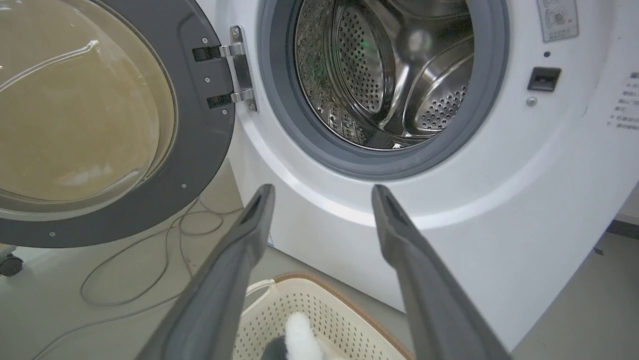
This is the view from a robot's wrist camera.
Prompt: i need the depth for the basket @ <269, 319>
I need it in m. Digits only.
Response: 0.443

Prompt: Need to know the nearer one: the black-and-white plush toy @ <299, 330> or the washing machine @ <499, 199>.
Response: washing machine

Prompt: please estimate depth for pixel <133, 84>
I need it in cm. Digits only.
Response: 31.8

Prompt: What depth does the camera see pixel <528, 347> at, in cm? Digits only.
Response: 44.2

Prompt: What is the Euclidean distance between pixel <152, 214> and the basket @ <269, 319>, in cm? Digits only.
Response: 28.3

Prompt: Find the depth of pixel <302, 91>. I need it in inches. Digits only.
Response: 18.0

